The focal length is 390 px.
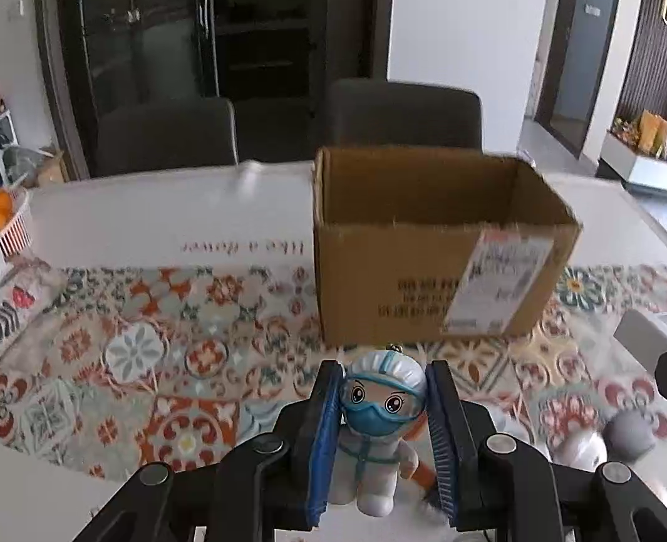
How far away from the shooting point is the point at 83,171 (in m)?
1.674

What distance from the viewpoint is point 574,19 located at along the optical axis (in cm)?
250.3

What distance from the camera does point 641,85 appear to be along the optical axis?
1.822m

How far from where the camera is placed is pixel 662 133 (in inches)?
67.31

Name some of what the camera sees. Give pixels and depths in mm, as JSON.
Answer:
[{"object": "open cardboard box", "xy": [438, 251], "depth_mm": 306}, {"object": "small medic figurine", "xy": [382, 433], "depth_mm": 100}]

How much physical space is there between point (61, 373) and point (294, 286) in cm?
31.5

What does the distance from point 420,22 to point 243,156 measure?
1518 millimetres

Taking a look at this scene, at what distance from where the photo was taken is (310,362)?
0.383 meters

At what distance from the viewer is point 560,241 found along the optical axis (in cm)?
29.8

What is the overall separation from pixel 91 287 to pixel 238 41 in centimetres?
327.0

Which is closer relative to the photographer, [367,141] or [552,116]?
[367,141]

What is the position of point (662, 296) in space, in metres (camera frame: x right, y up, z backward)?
(0.496, -0.038, -0.425)

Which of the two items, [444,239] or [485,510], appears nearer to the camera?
[485,510]

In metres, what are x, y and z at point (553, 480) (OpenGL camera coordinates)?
(0.041, -0.041, -0.057)

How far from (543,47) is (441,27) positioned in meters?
2.644

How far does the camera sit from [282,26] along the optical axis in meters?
2.825

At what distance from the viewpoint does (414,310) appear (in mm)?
355

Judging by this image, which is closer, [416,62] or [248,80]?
[416,62]
